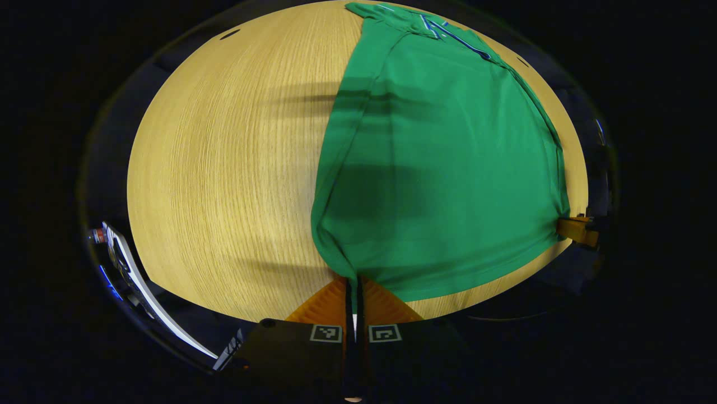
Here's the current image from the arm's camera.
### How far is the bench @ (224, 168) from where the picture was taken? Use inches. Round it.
6 in

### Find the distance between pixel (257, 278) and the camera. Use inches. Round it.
7 in

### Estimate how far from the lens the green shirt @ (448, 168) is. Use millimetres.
163 mm

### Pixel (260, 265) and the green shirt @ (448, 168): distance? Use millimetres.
237 mm

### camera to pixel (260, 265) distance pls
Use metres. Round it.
0.17 m

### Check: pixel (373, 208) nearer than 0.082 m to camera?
Nope

